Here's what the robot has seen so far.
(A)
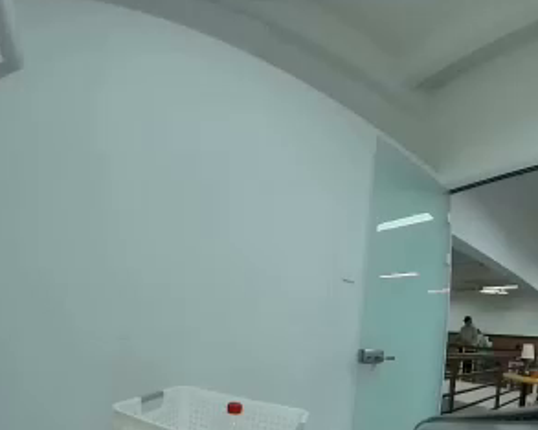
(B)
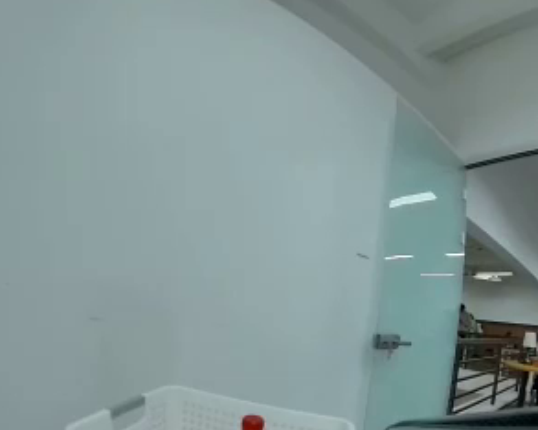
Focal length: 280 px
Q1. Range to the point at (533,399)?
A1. 2.02 m from the camera.

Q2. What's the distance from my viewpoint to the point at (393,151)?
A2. I'd estimate 1.57 m.

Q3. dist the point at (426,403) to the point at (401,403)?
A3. Looks like 0.28 m.

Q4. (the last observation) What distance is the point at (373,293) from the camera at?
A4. 1.29 m from the camera.

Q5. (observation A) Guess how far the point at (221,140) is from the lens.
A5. The point at (221,140) sits about 1.43 m away.

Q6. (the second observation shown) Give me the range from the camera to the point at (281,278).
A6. Depth: 1.11 m.

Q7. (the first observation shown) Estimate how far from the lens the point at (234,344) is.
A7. It's roughly 1.16 m from the lens.

